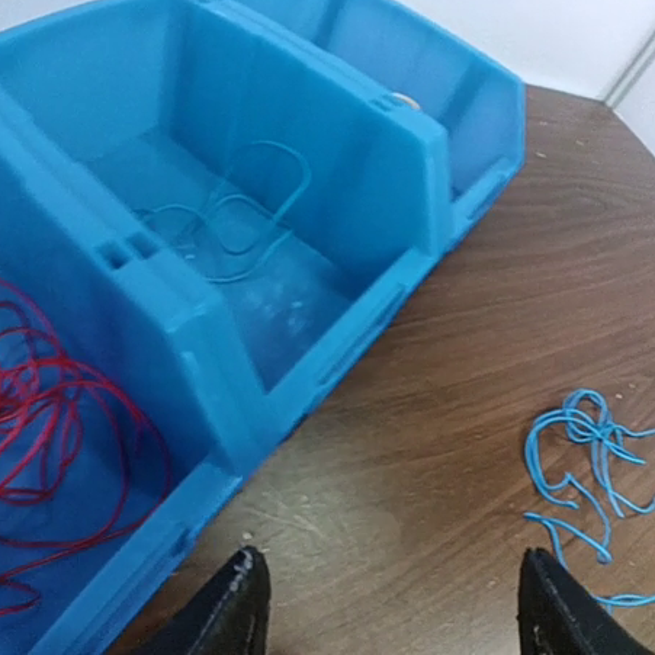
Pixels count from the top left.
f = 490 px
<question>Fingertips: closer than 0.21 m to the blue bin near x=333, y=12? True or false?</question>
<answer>false</answer>
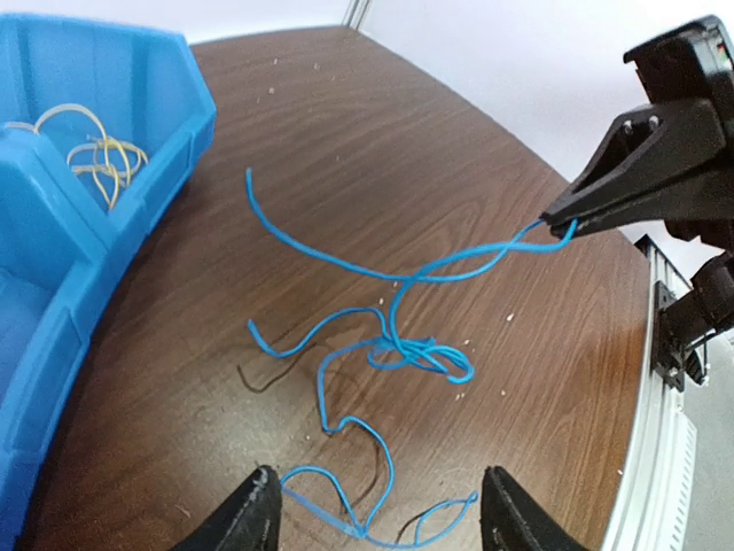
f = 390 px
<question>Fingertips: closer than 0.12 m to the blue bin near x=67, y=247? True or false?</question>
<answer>false</answer>
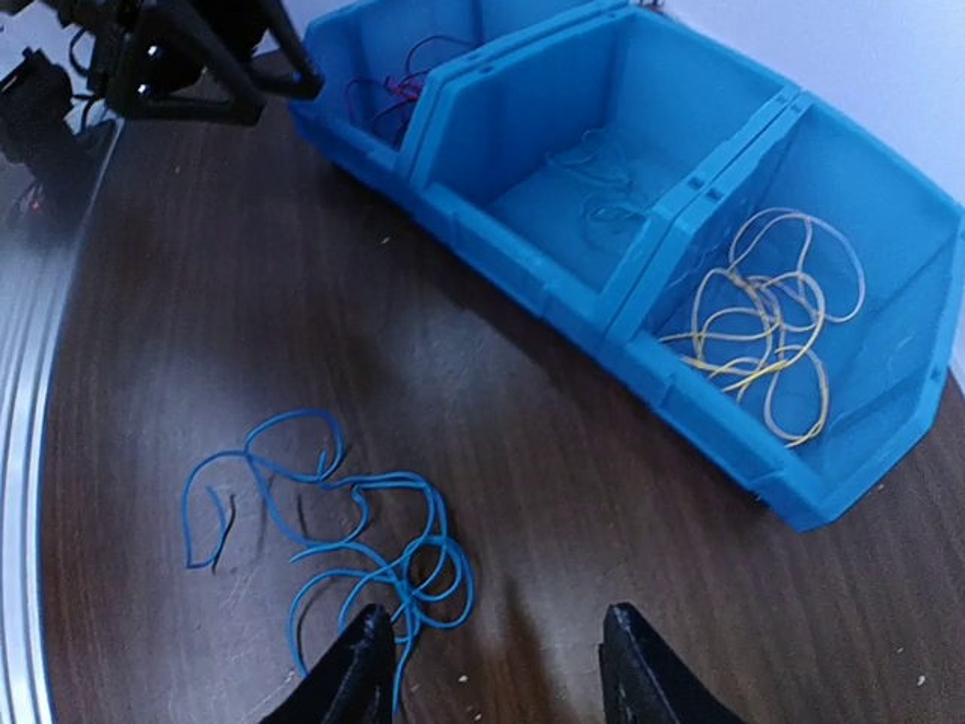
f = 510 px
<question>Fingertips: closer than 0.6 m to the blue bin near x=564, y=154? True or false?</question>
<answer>true</answer>
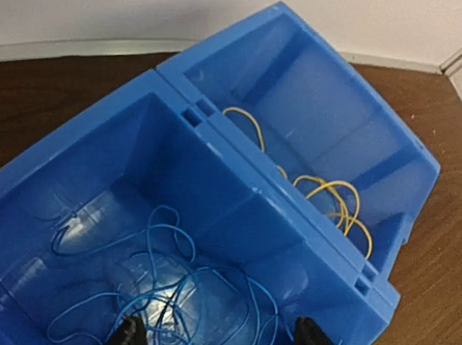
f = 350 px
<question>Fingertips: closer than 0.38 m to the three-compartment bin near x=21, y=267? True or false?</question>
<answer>true</answer>
